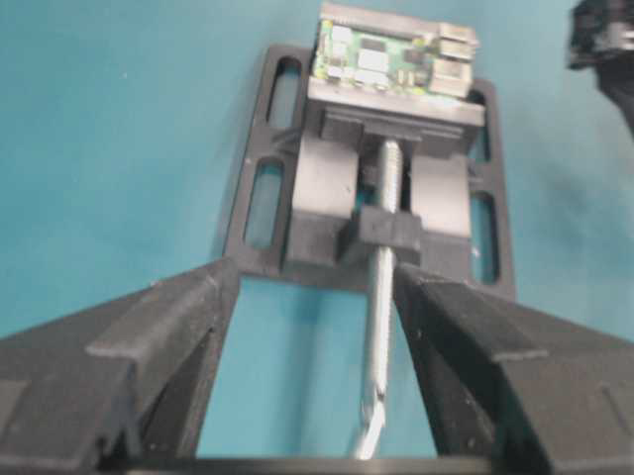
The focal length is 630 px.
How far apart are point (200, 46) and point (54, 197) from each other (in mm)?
160

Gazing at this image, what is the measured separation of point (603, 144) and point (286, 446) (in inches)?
12.47

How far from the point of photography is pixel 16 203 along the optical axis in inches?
14.17

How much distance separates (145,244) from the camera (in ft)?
1.17

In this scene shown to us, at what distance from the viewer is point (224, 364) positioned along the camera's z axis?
0.32 meters

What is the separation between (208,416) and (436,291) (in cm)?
20.3

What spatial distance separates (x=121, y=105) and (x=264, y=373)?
0.20 meters

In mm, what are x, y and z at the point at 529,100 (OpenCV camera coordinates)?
(167, -99, 468)

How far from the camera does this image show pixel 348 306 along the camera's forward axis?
1.156 ft

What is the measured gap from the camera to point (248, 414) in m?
0.31

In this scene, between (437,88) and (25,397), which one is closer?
(25,397)

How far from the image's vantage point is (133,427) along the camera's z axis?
96 millimetres

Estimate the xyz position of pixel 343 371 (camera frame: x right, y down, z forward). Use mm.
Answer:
(20, 72, 330)

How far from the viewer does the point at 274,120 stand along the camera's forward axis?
42.5cm

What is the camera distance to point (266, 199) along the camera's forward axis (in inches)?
15.25

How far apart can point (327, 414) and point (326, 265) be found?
0.08 m

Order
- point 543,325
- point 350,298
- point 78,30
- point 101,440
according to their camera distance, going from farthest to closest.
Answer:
point 78,30, point 350,298, point 543,325, point 101,440

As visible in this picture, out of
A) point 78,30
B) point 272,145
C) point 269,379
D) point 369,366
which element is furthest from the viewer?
point 78,30

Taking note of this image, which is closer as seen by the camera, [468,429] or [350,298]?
[468,429]

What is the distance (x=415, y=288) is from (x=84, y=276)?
241mm

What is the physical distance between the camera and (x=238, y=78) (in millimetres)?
441

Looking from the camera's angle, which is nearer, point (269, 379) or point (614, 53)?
point (269, 379)

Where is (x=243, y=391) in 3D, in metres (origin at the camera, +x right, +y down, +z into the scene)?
(-0.031, 0.079, 0.317)
